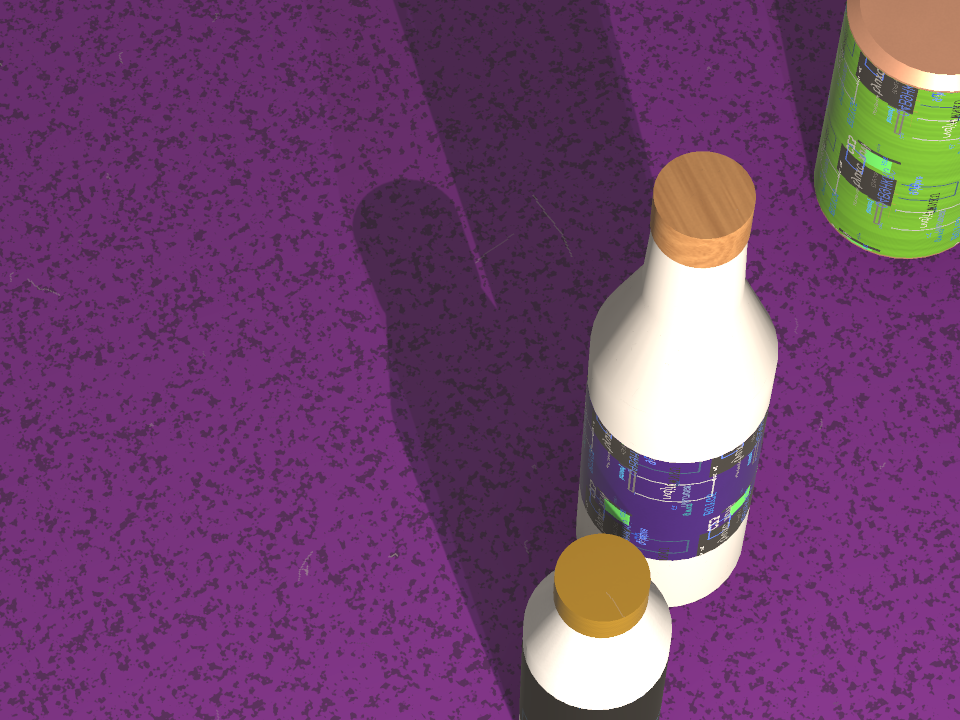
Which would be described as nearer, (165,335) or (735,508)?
(735,508)

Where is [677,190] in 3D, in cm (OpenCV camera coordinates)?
(5.8, -5.0, 90.3)

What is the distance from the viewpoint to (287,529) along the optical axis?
43.53 inches

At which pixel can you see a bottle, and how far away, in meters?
(681, 385), 0.958 meters

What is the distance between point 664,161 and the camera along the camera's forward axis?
46.44 inches

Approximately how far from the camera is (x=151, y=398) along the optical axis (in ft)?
3.71

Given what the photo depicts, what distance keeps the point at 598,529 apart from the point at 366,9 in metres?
0.26

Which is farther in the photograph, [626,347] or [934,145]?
[934,145]

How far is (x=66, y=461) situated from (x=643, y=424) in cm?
24.8

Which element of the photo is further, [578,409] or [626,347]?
[578,409]

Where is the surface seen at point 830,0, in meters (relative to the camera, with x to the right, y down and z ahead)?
(0.138, -0.141, 1.215)

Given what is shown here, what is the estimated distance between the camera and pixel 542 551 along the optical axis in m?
1.10

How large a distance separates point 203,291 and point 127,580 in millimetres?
120

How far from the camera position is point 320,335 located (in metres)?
1.14

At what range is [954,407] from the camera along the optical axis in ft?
3.71

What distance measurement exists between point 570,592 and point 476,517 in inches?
6.06

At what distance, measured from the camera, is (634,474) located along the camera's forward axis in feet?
3.30

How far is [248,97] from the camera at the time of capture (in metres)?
1.19
